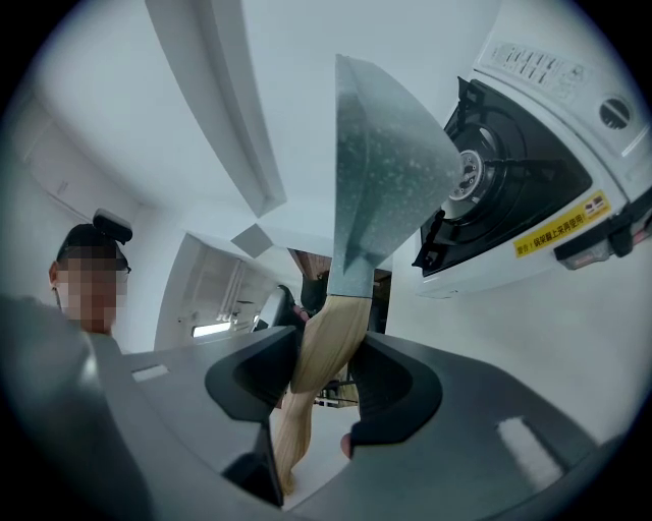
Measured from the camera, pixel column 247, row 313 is 3387 millimetres away.
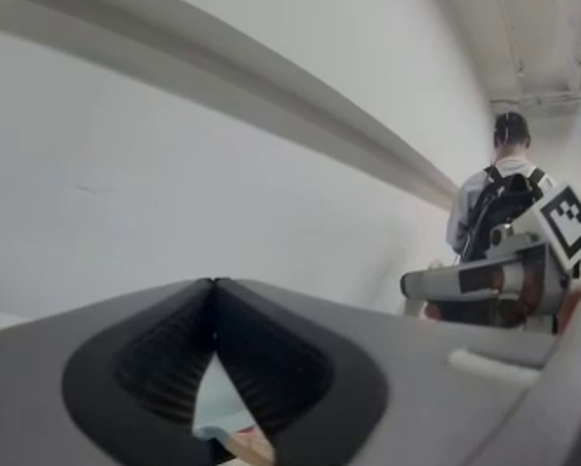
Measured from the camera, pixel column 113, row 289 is 564 millimetres away.
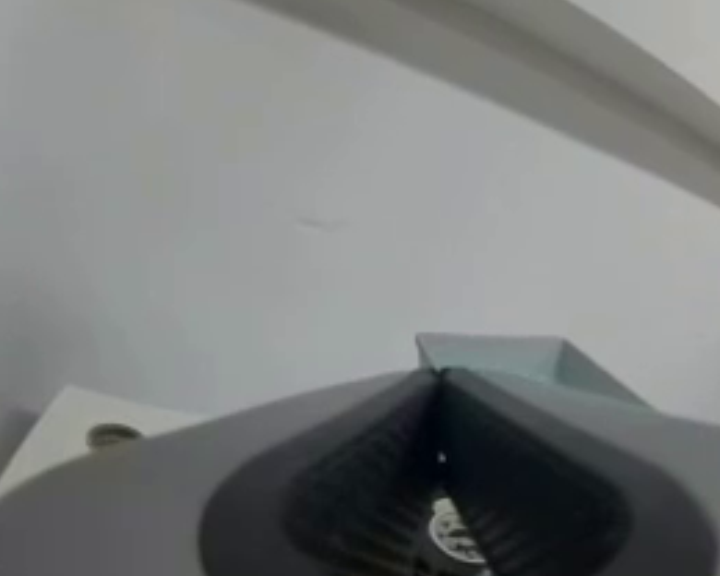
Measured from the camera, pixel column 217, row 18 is 520 millimetres away.
